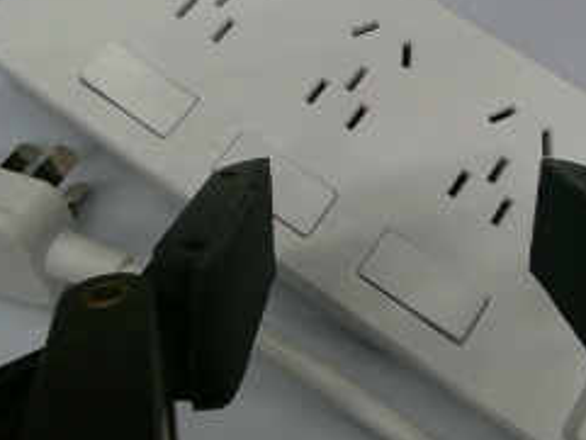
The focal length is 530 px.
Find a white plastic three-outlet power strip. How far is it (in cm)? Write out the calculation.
Pixel: (234, 54)
Edge pixels: (304, 292), (470, 26)
Size in pixels = sqrt((470 - 304)^2 + (292 - 26)^2) = 314 px
Real size ≈ 8.5 cm
Distance from the camera = focal length * real size / size in pixels = 530 * 8.5 / 314 = 14.3 cm
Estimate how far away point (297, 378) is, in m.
0.13
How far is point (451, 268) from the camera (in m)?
0.13
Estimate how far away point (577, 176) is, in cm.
8.9
